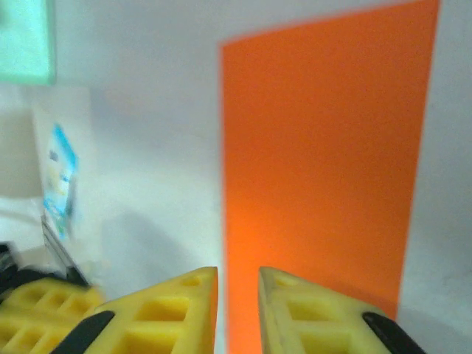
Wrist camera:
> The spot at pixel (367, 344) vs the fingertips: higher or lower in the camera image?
Lower
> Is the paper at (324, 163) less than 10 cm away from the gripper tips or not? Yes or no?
Yes
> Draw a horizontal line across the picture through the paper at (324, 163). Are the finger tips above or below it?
Below
